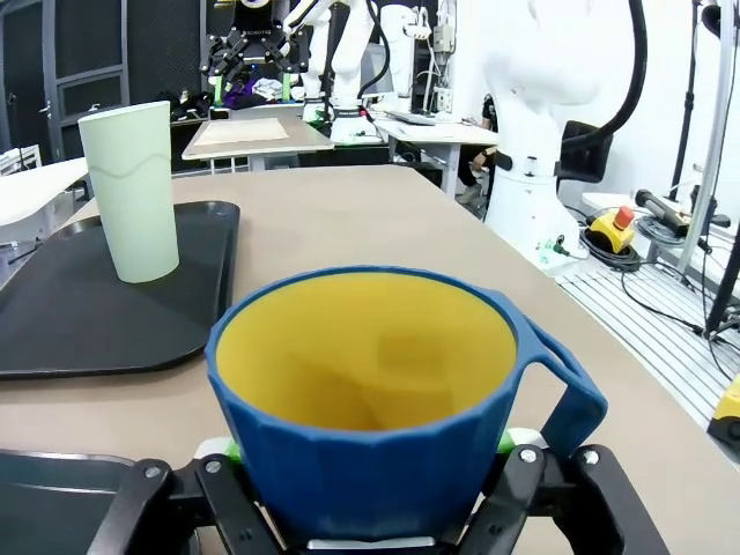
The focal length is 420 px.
camera range to point 439,451 (centimeters) = 6.9
est. distance point 650,354 to point 439,451 (centimeters) = 57.5
point 463,125 observed depth (centimeters) = 212.0
distance camera to point 650,354 (centimeters) = 49.1
estimated depth of point 636,131 (centimeters) = 214.9
point 75,264 distance to camera (centimeters) = 37.5
